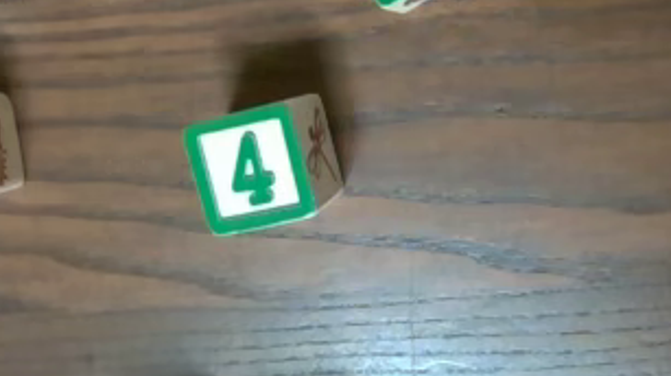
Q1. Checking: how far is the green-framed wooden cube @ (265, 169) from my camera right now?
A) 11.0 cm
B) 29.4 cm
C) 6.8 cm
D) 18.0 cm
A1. D

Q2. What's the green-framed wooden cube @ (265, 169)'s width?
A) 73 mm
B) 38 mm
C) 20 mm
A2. B

